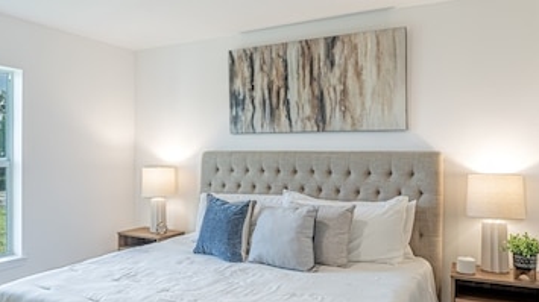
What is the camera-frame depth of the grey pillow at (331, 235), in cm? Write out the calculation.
Edge pixels: (335, 204), (330, 266)
Physical span parallel to the image plane ≈ 39.5 cm
Apparent span = √((335 - 330)² + (266 - 204)²) = 62 px
Focal length ≈ 450 px
Depth = focal length · physical span / apparent span = 450 · 39.5 / 62 = 286.7 cm
